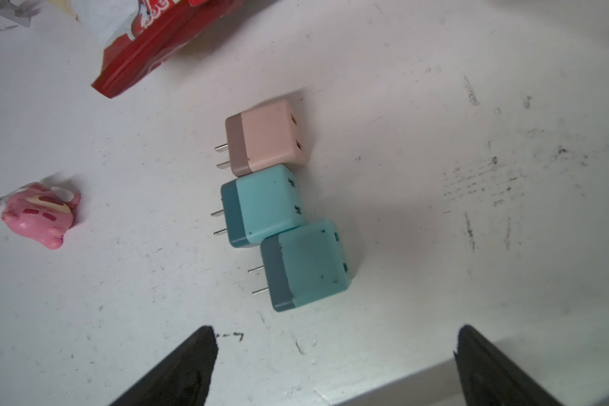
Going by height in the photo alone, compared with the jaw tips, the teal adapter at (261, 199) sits higher.
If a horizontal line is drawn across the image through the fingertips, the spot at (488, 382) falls below it.
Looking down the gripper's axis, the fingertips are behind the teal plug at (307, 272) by 4 centimeters.
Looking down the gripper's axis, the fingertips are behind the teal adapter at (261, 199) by 7 centimeters.
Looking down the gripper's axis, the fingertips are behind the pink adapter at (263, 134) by 10 centimeters.
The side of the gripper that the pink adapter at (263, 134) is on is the left.
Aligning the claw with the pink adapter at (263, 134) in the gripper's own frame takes 4 centimeters to the left and 5 centimeters up.
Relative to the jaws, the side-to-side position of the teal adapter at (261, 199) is 4 centimeters to the left.
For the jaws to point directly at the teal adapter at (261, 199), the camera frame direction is up.
